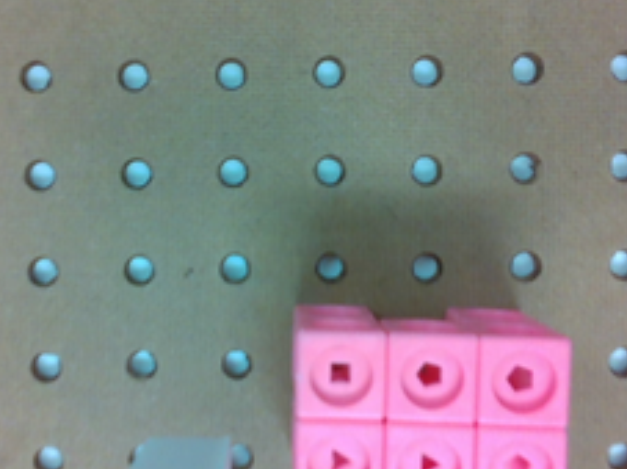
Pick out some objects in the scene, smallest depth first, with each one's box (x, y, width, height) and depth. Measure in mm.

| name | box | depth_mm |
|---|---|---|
| pink toy block | [293, 306, 94, 113] | 183 |
| pink toy block | [478, 331, 94, 97] | 187 |
| pink toy block | [381, 320, 97, 105] | 187 |

